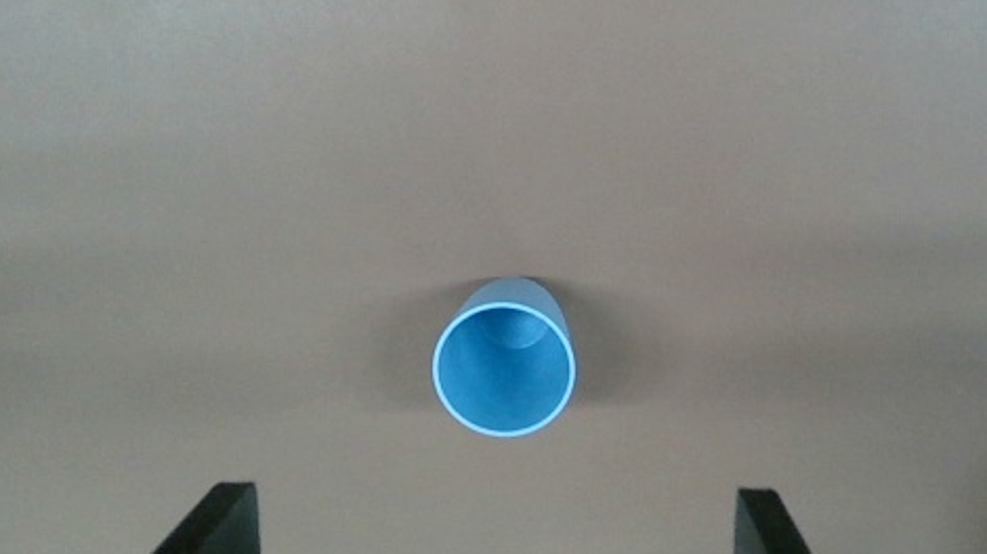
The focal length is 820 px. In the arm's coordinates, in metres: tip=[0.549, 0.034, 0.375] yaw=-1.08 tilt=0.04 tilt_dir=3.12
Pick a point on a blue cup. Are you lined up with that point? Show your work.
Blue cup: at (502, 366)
Where the gripper would land: (546, 219)
Offset right in the picture ≈ -0.029 m
Offset up in the picture ≈ -0.092 m
Picture right, in the arm's axes = (cos(yaw), sin(yaw)) = (cos(-1.08), sin(-1.08)) = (0.471, -0.882)
Picture up, in the arm's axes = (-sin(yaw), cos(yaw)) = (0.882, 0.471)
Move = offset right · picture right + offset up · picture up = -0.029 · (0.471, -0.882) + (-0.092) · (0.882, 0.471) = (-0.095, -0.018) m
New position = tip + move = (0.549, 0.034) + (-0.095, -0.018) = (0.454, 0.016) m
Length of the move = √((-0.095)² + (-0.018)²) = 0.097 m
Lined up (within 0.02 m)? 0.097 ≥ 0.02, so no
